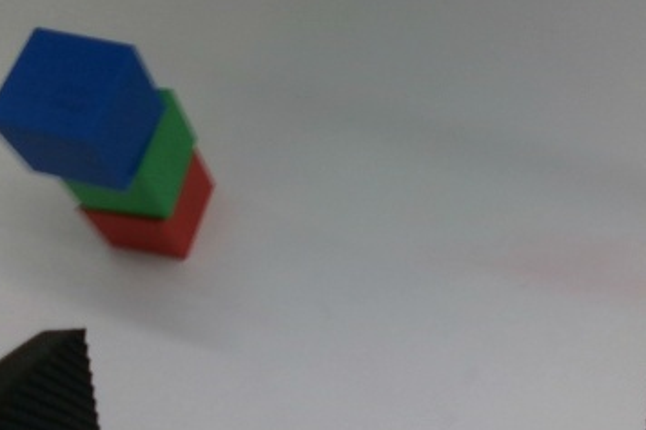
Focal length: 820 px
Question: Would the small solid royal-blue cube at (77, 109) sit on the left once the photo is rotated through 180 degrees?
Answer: No.

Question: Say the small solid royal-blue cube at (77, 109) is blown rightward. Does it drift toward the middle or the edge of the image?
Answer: The middle.

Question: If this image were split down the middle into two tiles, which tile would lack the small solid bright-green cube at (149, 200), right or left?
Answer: Right.

